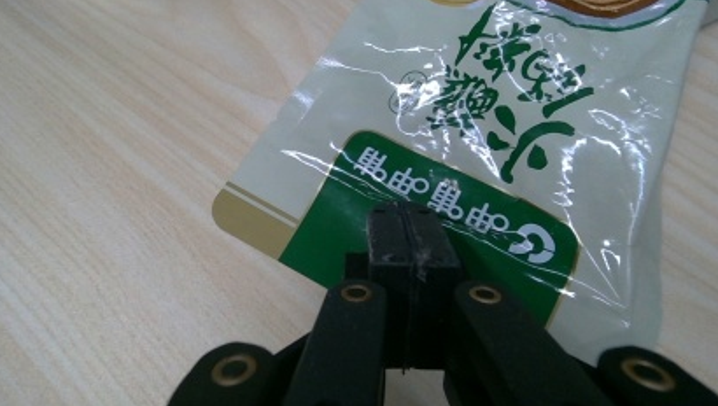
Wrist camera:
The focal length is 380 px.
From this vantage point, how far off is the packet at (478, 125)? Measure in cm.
About 13.0 cm.

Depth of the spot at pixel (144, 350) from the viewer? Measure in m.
About 0.105 m.

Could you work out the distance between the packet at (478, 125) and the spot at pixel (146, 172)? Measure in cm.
About 11.2 cm.

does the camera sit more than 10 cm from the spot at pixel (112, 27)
Yes.

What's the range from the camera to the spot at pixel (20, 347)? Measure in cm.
About 10.5 cm.

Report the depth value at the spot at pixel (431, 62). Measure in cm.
About 14.0 cm.

